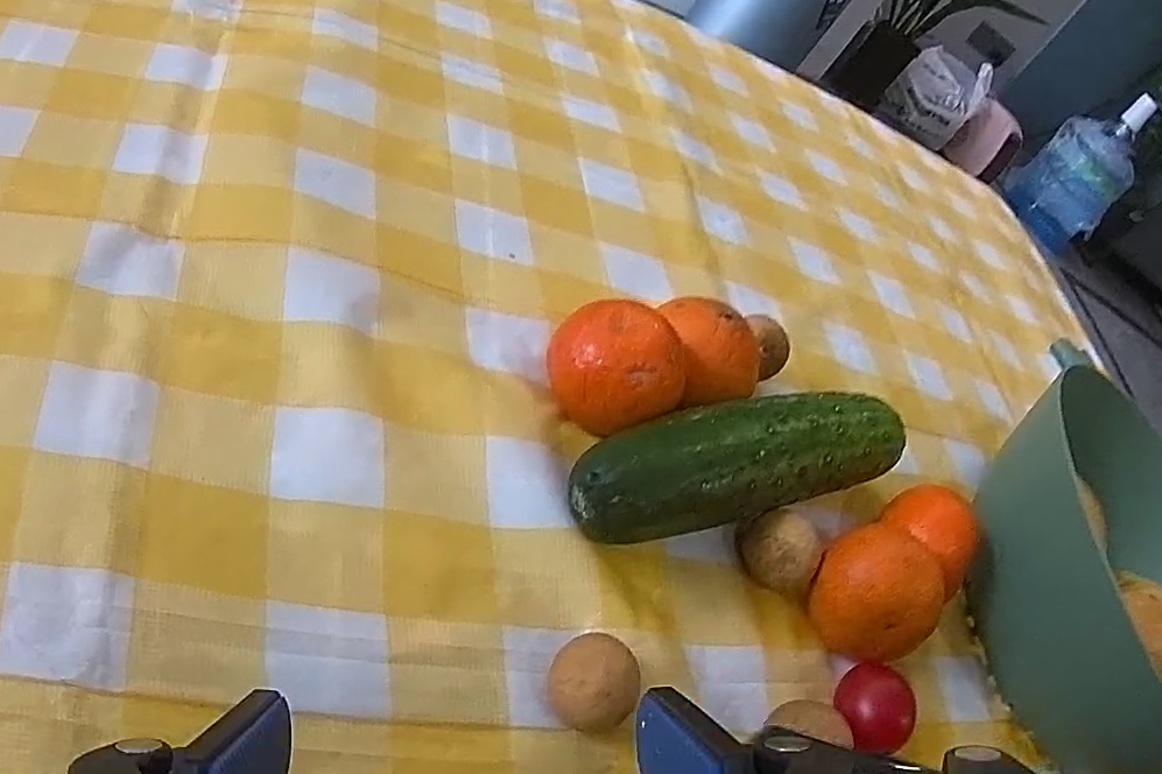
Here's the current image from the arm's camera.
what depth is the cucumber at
24.7 cm

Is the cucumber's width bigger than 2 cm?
Yes

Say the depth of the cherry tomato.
24.5 cm

